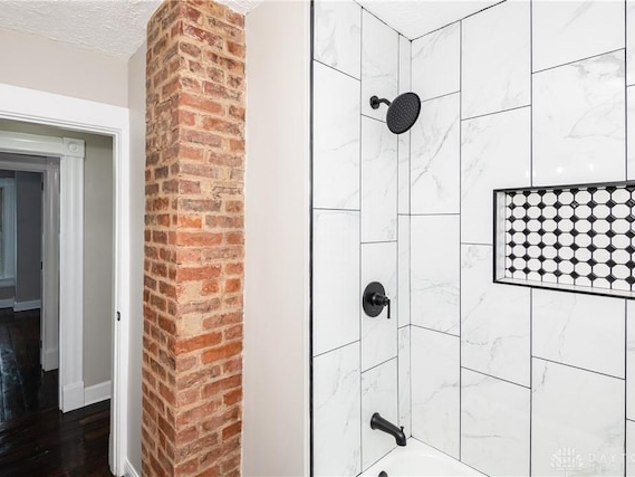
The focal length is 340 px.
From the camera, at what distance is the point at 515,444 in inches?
52.2

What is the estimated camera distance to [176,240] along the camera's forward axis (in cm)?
135

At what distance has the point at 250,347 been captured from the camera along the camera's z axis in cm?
150

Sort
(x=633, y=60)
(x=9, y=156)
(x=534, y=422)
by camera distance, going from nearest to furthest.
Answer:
(x=633, y=60)
(x=534, y=422)
(x=9, y=156)

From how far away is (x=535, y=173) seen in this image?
1.27 m

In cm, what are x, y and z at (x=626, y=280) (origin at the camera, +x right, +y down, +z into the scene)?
(98, 13, 108)

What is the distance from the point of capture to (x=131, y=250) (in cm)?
185

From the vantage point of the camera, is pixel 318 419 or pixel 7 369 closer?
pixel 318 419

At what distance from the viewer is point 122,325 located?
189cm

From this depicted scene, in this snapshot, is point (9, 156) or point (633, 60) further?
point (9, 156)

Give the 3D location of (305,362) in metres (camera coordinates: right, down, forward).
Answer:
(-0.04, 0.45, 1.24)

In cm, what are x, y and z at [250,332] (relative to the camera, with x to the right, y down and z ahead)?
(-29, 41, 150)

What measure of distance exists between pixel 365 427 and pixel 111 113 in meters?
1.99

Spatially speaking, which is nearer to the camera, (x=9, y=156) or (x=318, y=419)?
(x=318, y=419)

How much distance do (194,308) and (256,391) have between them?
442 millimetres

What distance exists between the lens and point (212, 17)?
1420 mm

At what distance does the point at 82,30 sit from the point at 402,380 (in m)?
2.23

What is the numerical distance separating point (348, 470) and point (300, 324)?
2.15 ft

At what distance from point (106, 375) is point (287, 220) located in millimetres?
2655

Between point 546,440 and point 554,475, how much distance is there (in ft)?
0.37

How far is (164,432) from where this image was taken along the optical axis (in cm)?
145

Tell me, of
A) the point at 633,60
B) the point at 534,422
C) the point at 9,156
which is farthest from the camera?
the point at 9,156

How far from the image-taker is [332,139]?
1.29m
